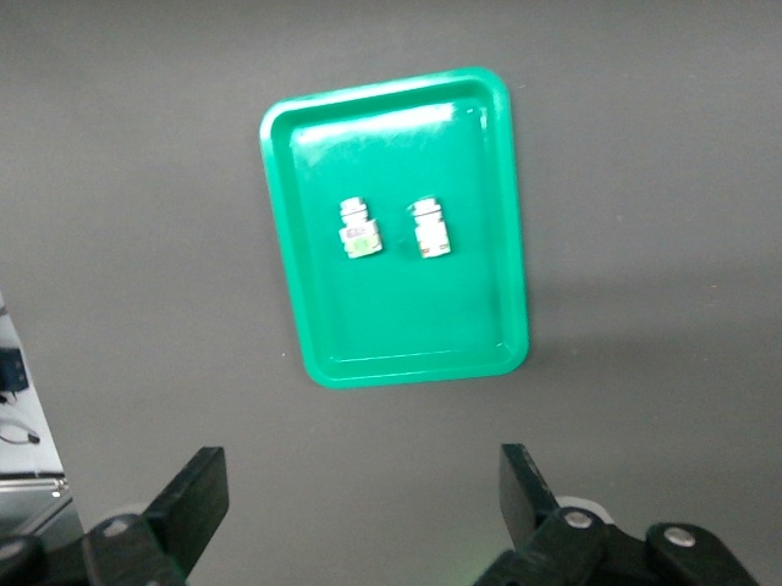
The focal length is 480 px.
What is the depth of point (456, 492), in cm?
62.4
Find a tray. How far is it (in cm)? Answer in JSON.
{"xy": [392, 316], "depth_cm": 57.0}
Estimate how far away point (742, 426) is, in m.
0.559
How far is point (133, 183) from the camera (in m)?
0.565
